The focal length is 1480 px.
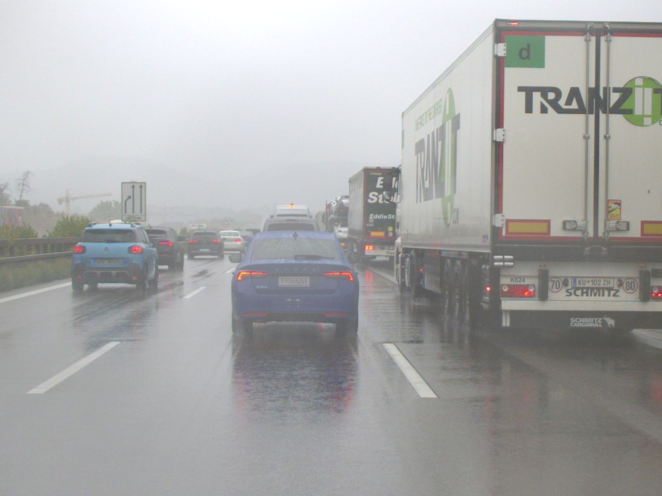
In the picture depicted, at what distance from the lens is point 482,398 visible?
18031 millimetres

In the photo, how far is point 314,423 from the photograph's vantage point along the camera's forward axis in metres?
19.3

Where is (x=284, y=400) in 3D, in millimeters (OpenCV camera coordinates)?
(-606, 1981, 19349)

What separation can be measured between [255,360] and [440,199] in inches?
132

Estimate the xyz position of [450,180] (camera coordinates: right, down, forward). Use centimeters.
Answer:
(147, -82, 1820)

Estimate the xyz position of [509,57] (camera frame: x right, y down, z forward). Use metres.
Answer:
(2.17, -2.31, 18.04)

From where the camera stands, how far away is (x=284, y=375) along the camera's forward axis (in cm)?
1928

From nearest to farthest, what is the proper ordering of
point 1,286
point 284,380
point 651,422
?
point 651,422, point 284,380, point 1,286

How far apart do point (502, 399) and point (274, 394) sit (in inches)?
123

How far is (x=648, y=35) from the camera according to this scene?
59.2ft

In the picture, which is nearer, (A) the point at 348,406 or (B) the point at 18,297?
(A) the point at 348,406

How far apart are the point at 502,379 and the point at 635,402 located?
17.0 ft

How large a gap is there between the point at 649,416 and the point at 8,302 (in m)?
19.1

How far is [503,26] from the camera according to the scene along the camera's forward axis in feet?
59.1

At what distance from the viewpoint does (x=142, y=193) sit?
75.6 meters

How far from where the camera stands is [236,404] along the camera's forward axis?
63.3 feet

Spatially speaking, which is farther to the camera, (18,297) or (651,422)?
(18,297)

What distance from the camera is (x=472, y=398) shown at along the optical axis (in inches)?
711

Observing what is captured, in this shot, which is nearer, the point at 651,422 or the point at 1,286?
the point at 651,422

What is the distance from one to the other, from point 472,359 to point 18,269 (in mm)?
19107

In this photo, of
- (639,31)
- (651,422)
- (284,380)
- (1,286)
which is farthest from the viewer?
(1,286)

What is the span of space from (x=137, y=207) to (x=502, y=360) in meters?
58.9

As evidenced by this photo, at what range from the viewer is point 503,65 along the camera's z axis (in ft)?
59.2
